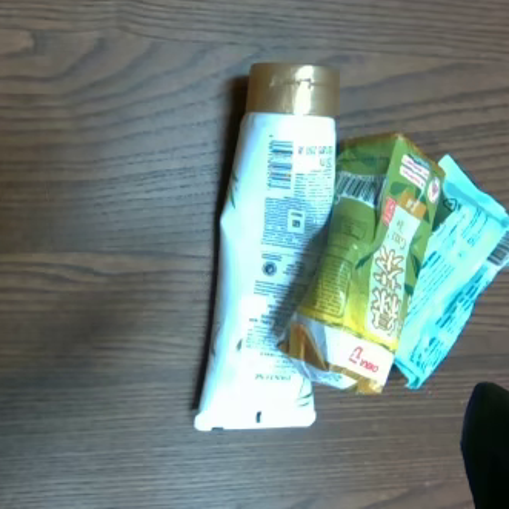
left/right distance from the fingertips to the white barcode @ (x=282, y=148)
Right: 4.6 cm.
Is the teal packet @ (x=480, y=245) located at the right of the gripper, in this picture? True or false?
True.
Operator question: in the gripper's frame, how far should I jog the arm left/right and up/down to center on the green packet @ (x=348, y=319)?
Right: 7.5 cm; down: 7.1 cm.
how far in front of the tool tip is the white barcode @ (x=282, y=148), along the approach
18.0 cm.
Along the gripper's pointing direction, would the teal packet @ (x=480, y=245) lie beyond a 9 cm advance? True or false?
True.
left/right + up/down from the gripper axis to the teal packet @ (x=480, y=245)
Right: 16.9 cm; down: 6.3 cm.
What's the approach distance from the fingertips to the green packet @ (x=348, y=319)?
12.9 cm.
